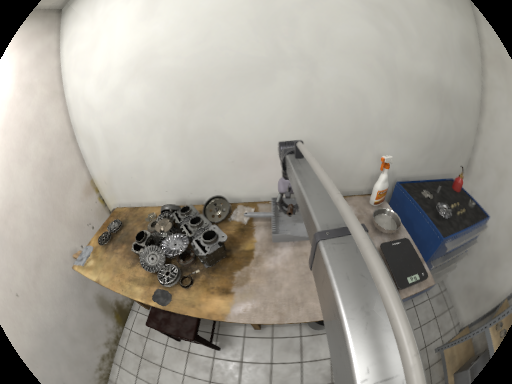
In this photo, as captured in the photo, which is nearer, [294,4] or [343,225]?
[343,225]

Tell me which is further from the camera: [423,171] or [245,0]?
[423,171]

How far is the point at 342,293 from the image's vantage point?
13.9 centimetres

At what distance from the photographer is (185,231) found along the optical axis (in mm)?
683

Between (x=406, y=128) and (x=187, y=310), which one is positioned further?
(x=406, y=128)

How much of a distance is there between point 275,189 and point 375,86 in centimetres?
70.8

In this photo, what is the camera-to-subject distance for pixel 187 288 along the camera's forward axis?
52.7cm

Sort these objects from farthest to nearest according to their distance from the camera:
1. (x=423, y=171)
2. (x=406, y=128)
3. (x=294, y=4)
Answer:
(x=423, y=171), (x=406, y=128), (x=294, y=4)

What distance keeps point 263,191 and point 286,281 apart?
47.6 centimetres

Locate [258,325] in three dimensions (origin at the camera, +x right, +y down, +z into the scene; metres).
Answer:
(0.016, 0.849, 0.878)

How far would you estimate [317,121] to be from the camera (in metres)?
0.667

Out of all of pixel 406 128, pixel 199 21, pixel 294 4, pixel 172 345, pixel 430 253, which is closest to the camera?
pixel 294 4

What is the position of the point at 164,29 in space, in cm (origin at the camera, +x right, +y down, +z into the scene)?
(-39.8, -70.6, 43.9)

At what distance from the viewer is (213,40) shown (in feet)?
1.613

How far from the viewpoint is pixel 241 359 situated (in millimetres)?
781

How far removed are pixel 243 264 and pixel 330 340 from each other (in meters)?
0.500

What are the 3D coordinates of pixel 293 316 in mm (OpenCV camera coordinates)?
(113, 374, 420)

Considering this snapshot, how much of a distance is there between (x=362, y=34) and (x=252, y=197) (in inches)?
38.19

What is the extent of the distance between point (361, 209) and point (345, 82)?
60.0 cm

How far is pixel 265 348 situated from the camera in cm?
84.3

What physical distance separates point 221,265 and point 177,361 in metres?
1.055

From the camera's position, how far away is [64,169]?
2.119 ft

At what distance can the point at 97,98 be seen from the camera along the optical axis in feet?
1.945
